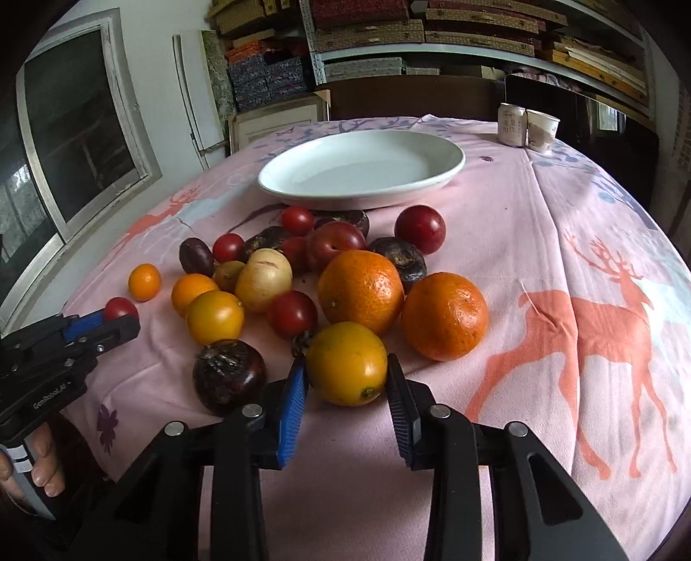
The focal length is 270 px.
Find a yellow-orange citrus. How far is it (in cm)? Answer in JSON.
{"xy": [347, 363], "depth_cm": 10.6}
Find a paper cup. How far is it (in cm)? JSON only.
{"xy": [542, 130], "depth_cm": 33.7}
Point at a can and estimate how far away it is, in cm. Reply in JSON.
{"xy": [511, 125], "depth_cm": 37.3}
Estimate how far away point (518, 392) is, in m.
0.104
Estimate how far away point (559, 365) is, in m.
0.108
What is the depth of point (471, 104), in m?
0.897
